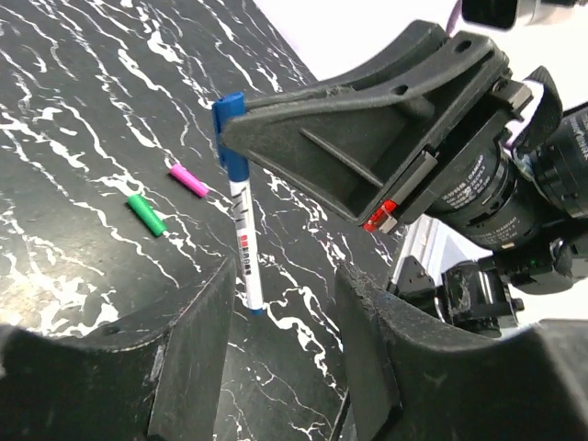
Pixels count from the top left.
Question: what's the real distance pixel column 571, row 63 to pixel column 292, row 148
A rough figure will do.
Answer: 53 centimeters

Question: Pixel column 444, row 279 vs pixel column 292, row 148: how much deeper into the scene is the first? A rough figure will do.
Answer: 28 centimeters

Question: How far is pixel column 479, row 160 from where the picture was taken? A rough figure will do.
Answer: 19 centimeters

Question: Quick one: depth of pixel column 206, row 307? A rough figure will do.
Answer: 11 centimeters

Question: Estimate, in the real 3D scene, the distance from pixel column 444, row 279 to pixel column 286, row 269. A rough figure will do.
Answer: 21 centimeters

